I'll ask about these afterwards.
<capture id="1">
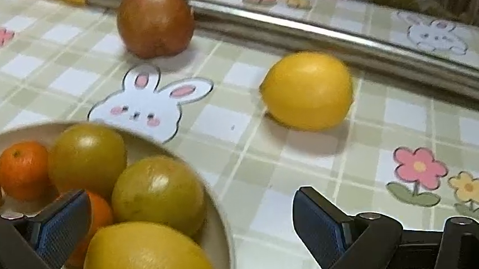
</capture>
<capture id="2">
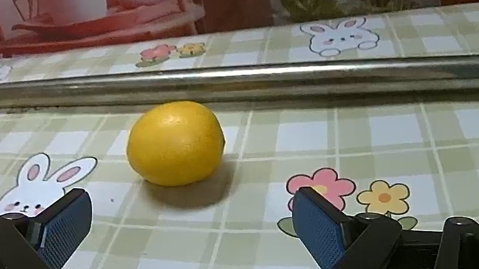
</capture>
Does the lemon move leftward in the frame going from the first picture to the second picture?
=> yes
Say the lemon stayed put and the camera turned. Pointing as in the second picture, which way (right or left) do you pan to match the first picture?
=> left
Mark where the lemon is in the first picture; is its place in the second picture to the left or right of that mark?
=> left
